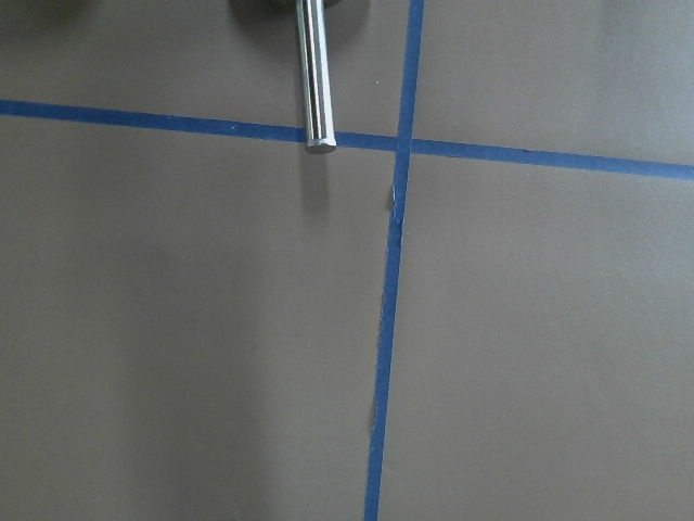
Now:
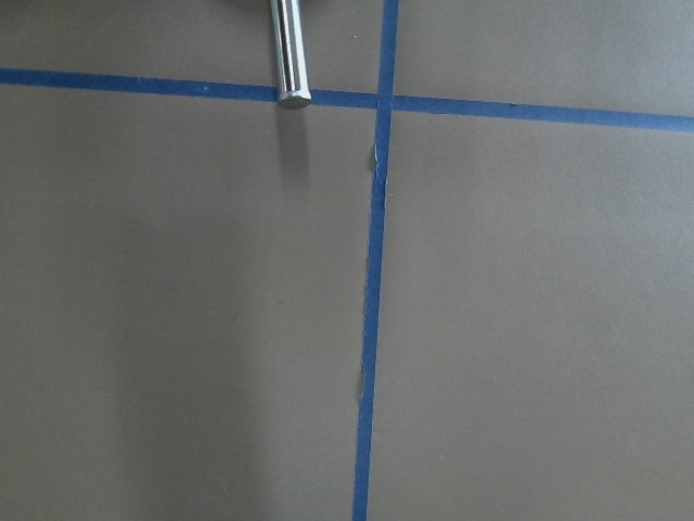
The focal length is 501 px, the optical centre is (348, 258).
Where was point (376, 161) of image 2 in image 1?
[394, 201]
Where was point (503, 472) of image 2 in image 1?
[509, 506]
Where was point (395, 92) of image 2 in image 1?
[414, 136]
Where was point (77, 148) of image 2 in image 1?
[108, 181]
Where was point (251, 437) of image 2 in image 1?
[264, 466]
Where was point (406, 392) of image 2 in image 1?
[416, 425]
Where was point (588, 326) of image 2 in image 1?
[595, 365]
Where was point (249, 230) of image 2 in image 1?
[270, 264]
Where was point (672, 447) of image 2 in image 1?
[675, 486]
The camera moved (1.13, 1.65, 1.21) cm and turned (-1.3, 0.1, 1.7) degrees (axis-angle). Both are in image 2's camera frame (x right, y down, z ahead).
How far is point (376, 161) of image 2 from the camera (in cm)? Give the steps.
In image 1: (394, 201)
Lens distortion: small
Corrected for the turn = (394, 201) rotated by (1.3, -0.1, -1.7) degrees = (391, 188)
Disparity in y = 188 - 161 = 27 px
Pixels from centre = 188 - 258 = -70 px
Depth = (focal length * move down - pixels from centre * move ahead) / disparity = (501 * 1.65 - (-70) * 1.21) / 27 = (826.65 - (-84.7)) / 27 = 911.35 / 27 = 33.8 cm
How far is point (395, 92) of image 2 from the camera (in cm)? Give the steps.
In image 1: (414, 136)
Lens distortion: small
Corrected for the turn = (414, 136) rotated by (1.3, -0.1, -1.7) degrees = (410, 122)
Disparity in y = 122 - 92 = 30 px
Pixels from centre = 122 - 258 = -136 px
Depth = (focal length * move down - pixels from centre * move ahead) / disparity = (501 * 1.65 - (-136) * 1.21) / 30 = (826.65 - (-164.56)) / 30 = 991.21 / 30 = 33.0 cm
